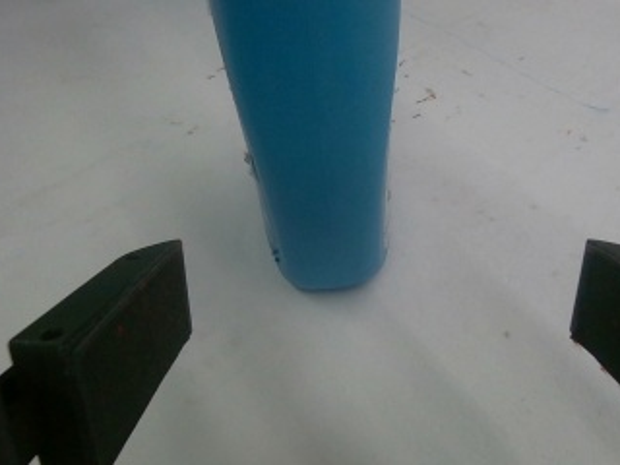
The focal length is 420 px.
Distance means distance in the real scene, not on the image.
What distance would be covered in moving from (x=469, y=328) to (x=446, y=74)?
0.686 feet

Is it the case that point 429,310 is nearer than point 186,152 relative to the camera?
Yes

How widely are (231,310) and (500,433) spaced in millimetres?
138

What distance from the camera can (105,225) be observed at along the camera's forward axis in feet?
0.874

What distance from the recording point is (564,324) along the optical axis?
0.627ft

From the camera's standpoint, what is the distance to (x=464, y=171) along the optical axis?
258 mm

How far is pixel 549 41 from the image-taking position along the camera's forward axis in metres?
0.325

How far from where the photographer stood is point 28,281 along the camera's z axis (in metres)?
0.249

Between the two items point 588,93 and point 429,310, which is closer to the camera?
point 429,310

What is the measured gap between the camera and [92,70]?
1.242 feet

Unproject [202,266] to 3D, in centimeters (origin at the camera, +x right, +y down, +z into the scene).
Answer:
(-6.0, 1.9, 24.2)

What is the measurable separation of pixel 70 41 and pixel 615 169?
18.39 inches

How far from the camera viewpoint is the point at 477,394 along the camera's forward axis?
180 millimetres

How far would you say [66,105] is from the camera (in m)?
0.352

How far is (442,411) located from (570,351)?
0.066 m

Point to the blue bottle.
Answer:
(314, 136)

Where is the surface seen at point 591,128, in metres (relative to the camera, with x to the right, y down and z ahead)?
(0.187, -0.069, 0.265)
